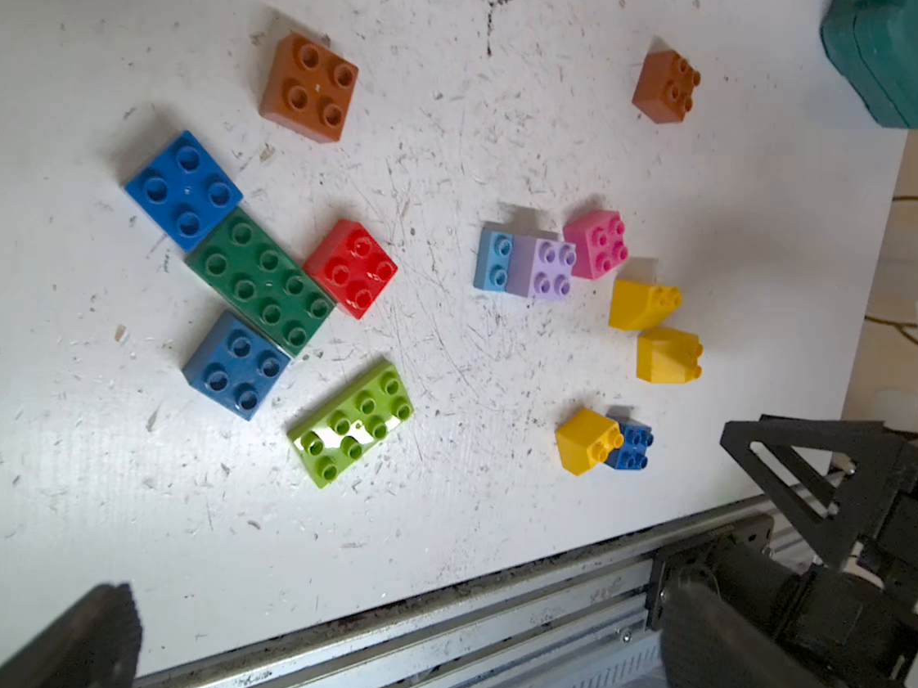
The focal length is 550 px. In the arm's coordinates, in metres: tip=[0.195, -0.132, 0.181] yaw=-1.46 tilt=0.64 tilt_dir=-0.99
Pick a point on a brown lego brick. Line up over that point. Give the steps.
Brown lego brick: pixel (313, 78)
Spot straight below the gripper: (189, 371)
Error right in the image ≈ 0.057 m
Error up in the image ≈ 0.110 m
Image right, in the arm's axes = (cos(yaw), sin(yaw)) = (cos(-1.46), sin(-1.46)) = (0.111, -0.994)
Image up, in the arm's axes = (-sin(yaw), cos(yaw)) = (0.994, 0.111)
Move = error right · image right + error up · image up = 0.057 · (0.111, -0.994) + 0.110 · (0.994, 0.111) = (0.116, -0.044) m
Goal = tip + move = (0.195, -0.132) + (0.116, -0.044) = (0.311, -0.176) m
Length of the move = √(0.116² + (-0.044)²) = 0.124 m
Lined up already (within 0.02 m)? 0.124 ≥ 0.02, so no
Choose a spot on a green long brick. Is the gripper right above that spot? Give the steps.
Green long brick: pixel (242, 263)
Spot straight below the gripper: (189, 371)
Error right in the image ≈ 0.026 m
Error up in the image ≈ 0.040 m
Image right, in the arm's axes = (cos(yaw), sin(yaw)) = (cos(-1.46), sin(-1.46)) = (0.111, -0.994)
Image up, in the arm's axes = (-sin(yaw), cos(yaw)) = (0.994, 0.111)
Move = error right · image right + error up · image up = 0.026 · (0.111, -0.994) + 0.040 · (0.994, 0.111) = (0.043, -0.021) m
Goal = tip + move = (0.195, -0.132) + (0.043, -0.021) = (0.238, -0.153) m
Length of the move = √(0.043² + (-0.021)²) = 0.048 m
Lined up (within 0.02 m)? 0.048 ≥ 0.02, so no
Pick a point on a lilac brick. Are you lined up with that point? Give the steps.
Lilac brick: pixel (542, 256)
Spot straight below the gripper: (189, 371)
Error right in the image ≈ 0.180 m
Error up in the image ≈ 0.035 m
Image right, in the arm's axes = (cos(yaw), sin(yaw)) = (cos(-1.46), sin(-1.46)) = (0.111, -0.994)
Image up, in the arm's axes = (-sin(yaw), cos(yaw)) = (0.994, 0.111)
Move = error right · image right + error up · image up = 0.180 · (0.111, -0.994) + 0.035 · (0.994, 0.111) = (0.055, -0.175) m
Goal = tip + move = (0.195, -0.132) + (0.055, -0.175) = (0.250, -0.307) m
Length of the move = √(0.055² + (-0.175)²) = 0.183 m
Lined up (within 0.02 m)? 0.183 ≥ 0.02, so no
